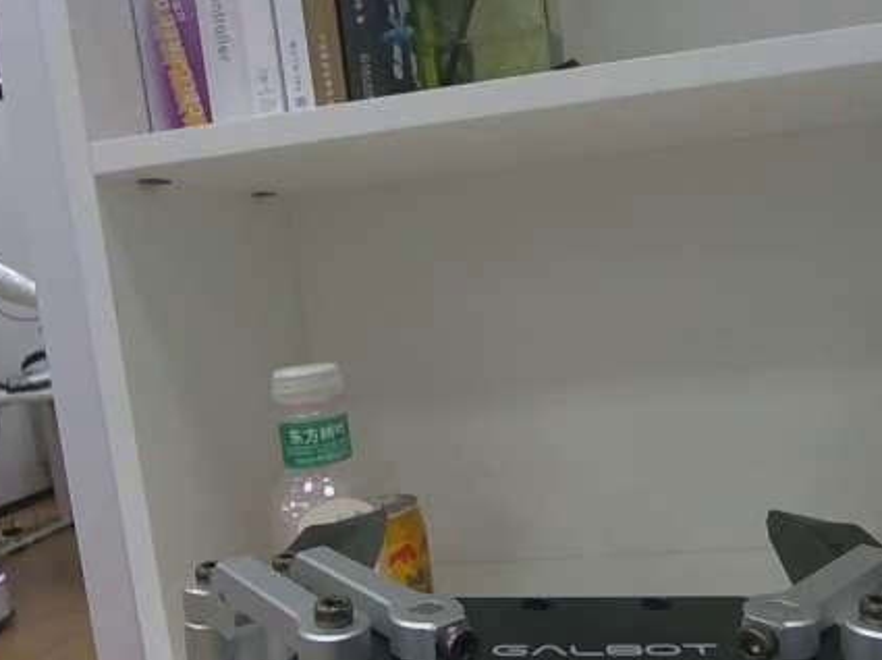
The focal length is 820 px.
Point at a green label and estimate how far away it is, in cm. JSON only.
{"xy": [314, 443], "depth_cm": 47.4}
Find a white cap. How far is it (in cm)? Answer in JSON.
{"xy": [318, 380], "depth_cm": 47.6}
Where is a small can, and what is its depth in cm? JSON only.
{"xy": [405, 557], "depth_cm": 55.9}
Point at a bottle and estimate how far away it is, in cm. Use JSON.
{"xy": [488, 25], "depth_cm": 52.8}
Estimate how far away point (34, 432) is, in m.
4.25
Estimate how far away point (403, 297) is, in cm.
68.3
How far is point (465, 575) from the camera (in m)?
0.67
